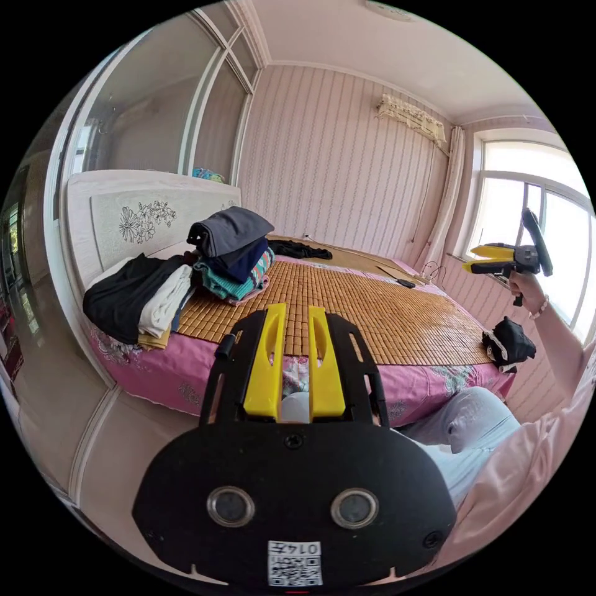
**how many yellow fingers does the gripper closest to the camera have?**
two fingers

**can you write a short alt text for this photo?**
a fisheye view of a bedroom where someone with hand-held grippers sits by a bed with clothes on it.

**How far from the camera would you say pixel (423,231) is in metres?**
2.02m

**Camera-to-bed @ (347,298) range in metres?**
0.88m

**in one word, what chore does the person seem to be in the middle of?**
laundry

